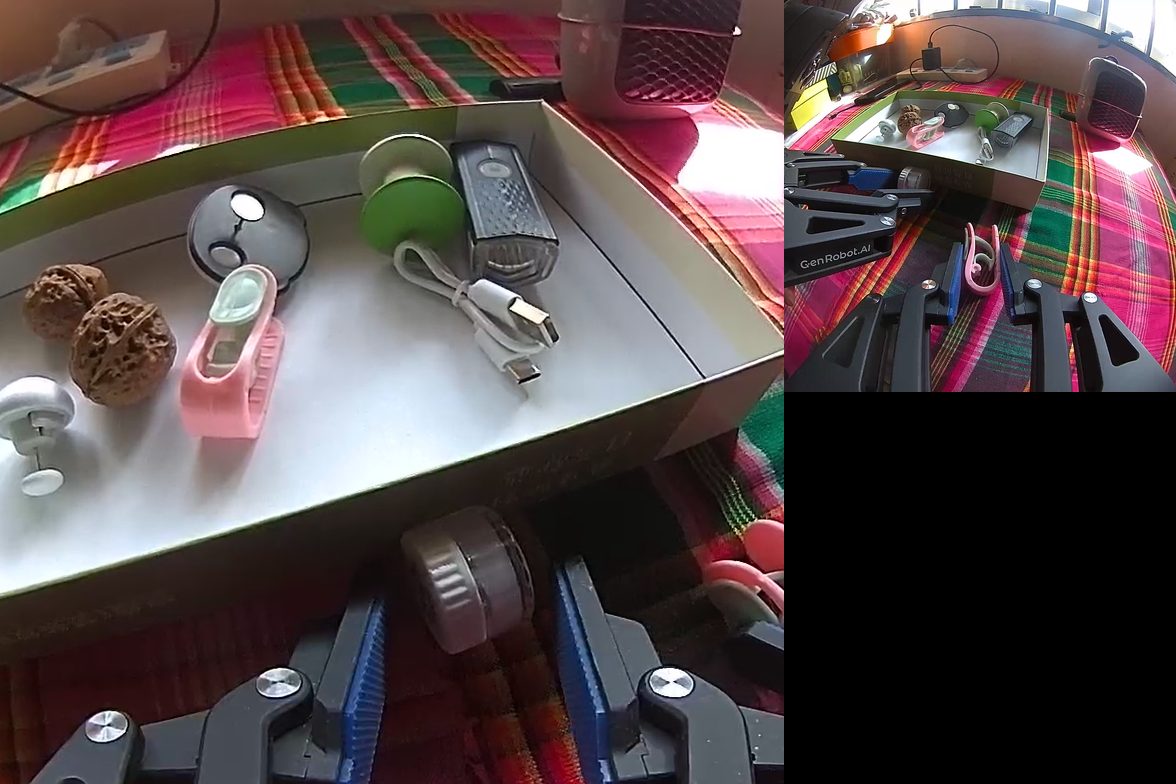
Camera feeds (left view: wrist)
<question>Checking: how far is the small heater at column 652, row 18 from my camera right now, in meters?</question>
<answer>I'd say 0.227 meters.</answer>
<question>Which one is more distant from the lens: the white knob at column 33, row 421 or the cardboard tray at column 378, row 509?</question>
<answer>The white knob is further.</answer>
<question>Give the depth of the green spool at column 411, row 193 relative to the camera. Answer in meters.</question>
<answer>Approximately 0.174 meters.</answer>
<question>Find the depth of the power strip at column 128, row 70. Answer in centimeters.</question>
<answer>Maybe 30.2 centimeters.</answer>
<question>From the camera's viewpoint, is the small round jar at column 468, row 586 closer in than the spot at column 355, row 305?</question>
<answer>yep</answer>
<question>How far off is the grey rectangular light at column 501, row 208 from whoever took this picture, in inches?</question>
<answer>Estimated at 7.0 inches.</answer>
